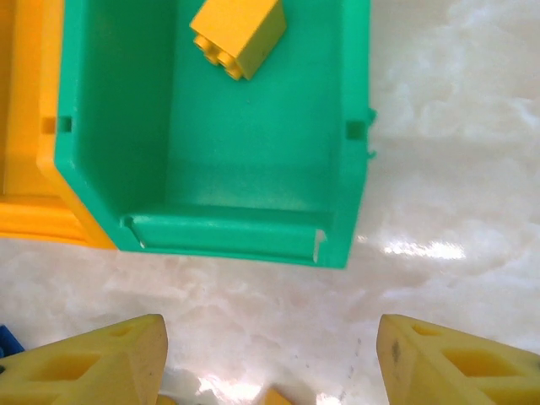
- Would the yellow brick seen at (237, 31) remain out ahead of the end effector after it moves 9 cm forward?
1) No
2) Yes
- 2
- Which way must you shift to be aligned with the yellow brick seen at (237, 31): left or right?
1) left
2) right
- 1
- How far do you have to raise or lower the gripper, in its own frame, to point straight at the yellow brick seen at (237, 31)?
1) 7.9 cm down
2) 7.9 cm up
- 2
